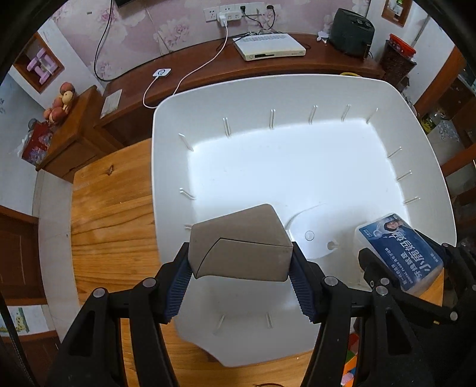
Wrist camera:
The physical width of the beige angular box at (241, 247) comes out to 3.6 centimetres.
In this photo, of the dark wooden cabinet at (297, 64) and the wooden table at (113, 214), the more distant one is the dark wooden cabinet.
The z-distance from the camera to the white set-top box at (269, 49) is 60.5 centimetres.
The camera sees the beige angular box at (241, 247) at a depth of 8.9 centimetres.
